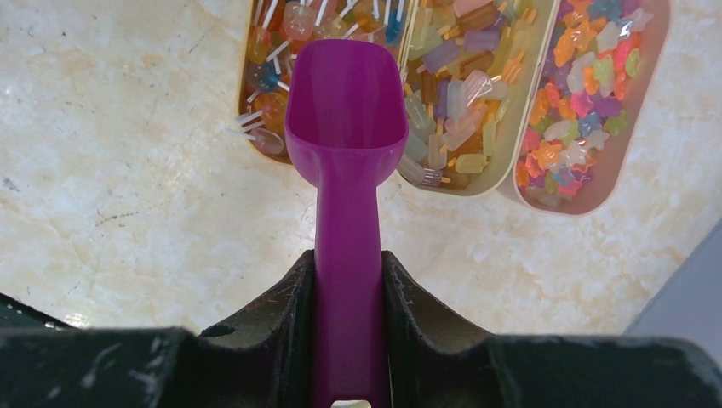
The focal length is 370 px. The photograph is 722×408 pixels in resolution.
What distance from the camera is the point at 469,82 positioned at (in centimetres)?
27.0

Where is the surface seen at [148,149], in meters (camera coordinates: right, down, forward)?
(-0.157, -0.042, 0.269)

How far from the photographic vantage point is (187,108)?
0.879ft

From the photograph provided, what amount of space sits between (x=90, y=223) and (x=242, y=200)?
0.112 meters

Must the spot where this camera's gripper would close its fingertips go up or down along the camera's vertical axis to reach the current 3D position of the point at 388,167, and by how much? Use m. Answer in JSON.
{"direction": "up", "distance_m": 0.037}

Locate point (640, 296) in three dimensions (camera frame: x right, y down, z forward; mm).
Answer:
(304, 98, 395)

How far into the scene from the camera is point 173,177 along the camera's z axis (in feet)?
0.910

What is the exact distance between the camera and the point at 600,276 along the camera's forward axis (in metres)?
0.379

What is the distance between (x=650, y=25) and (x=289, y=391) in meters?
0.364

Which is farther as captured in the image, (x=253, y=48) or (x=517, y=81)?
(x=517, y=81)

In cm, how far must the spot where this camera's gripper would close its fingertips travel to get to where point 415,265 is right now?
19.6

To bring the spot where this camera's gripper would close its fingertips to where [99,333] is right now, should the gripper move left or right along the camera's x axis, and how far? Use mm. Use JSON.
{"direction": "left", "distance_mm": 20}

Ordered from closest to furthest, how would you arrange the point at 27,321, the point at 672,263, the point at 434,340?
1. the point at 434,340
2. the point at 27,321
3. the point at 672,263

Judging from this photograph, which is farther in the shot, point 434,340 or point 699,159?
point 699,159

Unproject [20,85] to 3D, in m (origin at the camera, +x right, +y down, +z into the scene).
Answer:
(-0.229, -0.082, 0.245)

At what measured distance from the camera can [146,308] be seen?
11.71 inches

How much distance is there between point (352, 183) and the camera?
0.139m

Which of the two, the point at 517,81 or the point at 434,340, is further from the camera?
the point at 517,81

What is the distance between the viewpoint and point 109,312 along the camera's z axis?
292 mm

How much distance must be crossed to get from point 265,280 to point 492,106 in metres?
0.231

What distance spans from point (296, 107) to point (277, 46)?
0.266 feet

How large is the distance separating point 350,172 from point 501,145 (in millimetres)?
187

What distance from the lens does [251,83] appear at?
238mm

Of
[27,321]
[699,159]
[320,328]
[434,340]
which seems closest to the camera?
[434,340]

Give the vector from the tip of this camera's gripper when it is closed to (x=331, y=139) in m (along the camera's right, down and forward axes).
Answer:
(-0.011, -0.055, 0.041)

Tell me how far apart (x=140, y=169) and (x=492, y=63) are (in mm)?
273

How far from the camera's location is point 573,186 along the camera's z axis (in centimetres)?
31.9
